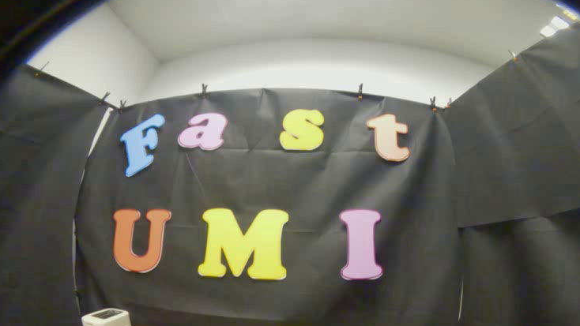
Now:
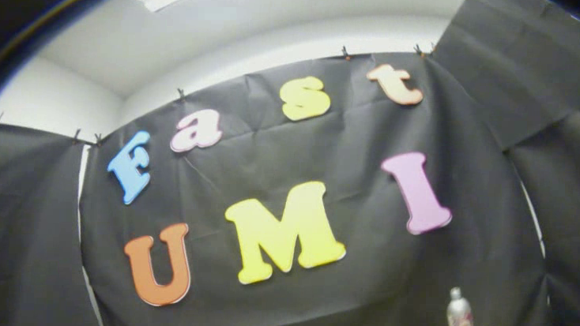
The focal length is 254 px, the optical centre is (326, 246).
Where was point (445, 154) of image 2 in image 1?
[402, 216]
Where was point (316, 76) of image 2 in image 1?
[322, 110]
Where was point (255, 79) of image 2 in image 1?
[269, 96]
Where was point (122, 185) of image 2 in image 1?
[128, 157]
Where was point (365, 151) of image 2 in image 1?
[333, 196]
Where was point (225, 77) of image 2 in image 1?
[249, 83]
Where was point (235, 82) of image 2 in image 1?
[251, 94]
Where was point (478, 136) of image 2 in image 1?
[443, 207]
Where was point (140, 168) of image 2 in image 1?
[147, 148]
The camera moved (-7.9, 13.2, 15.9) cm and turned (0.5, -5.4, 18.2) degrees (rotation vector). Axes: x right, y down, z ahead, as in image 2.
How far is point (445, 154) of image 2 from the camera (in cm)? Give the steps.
Match in image 1: (402, 216)
Lens distortion: too large to triangulate
Estimated depth ≈ 73.2 cm
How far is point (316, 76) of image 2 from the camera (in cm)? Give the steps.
Match in image 1: (322, 110)
Lens distortion: too large to triangulate
Estimated depth ≈ 78.7 cm
